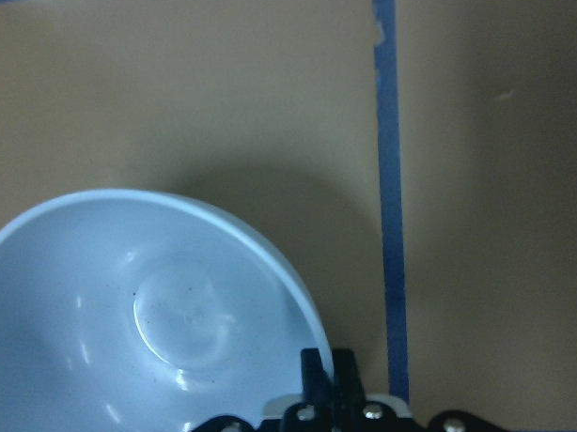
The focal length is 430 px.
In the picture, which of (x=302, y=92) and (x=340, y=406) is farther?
(x=302, y=92)

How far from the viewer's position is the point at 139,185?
0.21 meters

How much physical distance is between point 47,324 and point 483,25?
230 mm

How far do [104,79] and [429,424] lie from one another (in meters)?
0.20

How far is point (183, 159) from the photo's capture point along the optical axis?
0.685ft

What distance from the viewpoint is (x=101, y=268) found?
0.637 feet

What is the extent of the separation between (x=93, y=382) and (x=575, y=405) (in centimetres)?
22.1

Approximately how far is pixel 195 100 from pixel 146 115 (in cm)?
2.6

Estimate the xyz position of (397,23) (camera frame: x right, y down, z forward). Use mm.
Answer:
(48, -85, 191)

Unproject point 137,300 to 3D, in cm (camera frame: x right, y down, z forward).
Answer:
(-7.2, 4.0, 20.7)

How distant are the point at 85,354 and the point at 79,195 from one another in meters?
0.08

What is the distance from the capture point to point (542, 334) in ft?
0.64

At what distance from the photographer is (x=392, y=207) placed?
19.7 centimetres

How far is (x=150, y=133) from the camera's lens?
209 mm

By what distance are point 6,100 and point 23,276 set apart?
0.10 m

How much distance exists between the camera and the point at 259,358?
0.20 m

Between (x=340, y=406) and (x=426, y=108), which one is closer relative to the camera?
(x=340, y=406)

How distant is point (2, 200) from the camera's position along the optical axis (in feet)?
0.73

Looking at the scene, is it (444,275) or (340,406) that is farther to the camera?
(444,275)

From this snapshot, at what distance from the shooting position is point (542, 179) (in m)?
0.19

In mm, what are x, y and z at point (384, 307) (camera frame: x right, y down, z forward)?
(45, 43, 203)
